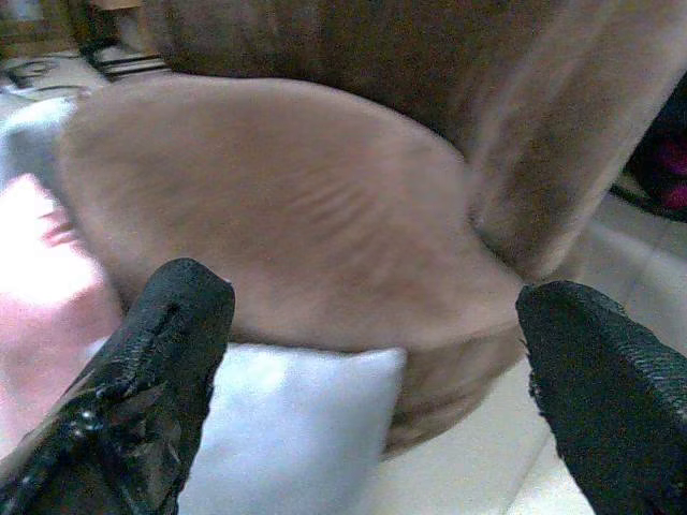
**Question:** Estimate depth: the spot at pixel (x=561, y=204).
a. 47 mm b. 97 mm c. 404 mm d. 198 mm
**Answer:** c

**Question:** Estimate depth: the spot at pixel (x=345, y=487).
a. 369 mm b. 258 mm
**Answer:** a

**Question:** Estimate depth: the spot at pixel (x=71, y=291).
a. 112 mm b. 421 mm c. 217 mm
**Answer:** b

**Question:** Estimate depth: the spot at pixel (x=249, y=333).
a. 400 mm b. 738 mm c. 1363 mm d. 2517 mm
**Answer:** a

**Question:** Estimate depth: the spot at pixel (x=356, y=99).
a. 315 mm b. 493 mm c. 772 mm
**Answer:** c

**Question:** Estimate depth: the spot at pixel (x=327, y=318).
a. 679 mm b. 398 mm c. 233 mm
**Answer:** b

